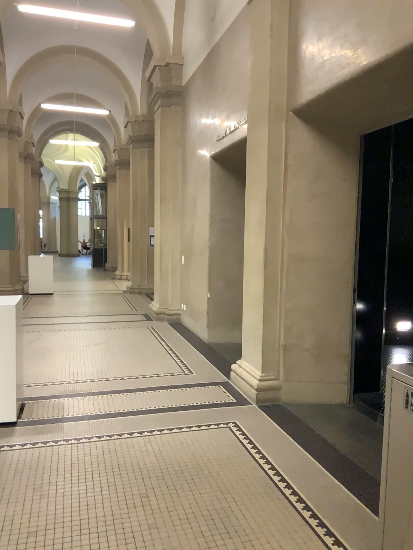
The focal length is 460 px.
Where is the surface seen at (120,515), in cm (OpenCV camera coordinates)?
(-48, 138, 257)

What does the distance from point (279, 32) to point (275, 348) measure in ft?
9.71

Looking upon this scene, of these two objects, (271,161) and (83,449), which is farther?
(271,161)

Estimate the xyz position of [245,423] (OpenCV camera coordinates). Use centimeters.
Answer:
(33, 129, 384)

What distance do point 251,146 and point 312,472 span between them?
2.99m

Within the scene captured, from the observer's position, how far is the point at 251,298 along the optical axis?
466 centimetres

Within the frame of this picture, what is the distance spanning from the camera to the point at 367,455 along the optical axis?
10.9 feet

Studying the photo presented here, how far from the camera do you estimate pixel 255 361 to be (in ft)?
15.2

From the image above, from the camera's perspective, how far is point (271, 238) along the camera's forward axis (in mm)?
4379

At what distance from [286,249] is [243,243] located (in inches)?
24.1

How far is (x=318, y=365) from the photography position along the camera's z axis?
4398mm

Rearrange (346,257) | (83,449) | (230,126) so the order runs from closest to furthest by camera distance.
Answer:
(83,449), (346,257), (230,126)

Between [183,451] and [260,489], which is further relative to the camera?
[183,451]

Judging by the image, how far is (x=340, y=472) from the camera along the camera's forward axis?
307 cm

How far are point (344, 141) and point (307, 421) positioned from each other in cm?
253

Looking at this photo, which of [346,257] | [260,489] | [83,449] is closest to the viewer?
[260,489]

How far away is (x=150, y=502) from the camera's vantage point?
269 centimetres

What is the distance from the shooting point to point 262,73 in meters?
4.41

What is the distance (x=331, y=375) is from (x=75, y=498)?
2617 mm

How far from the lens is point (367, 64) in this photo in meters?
3.07

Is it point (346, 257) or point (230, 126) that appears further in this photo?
point (230, 126)

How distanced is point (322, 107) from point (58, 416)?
3.42 m

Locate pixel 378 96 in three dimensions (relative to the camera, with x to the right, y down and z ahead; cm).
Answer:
(127, -126, 336)
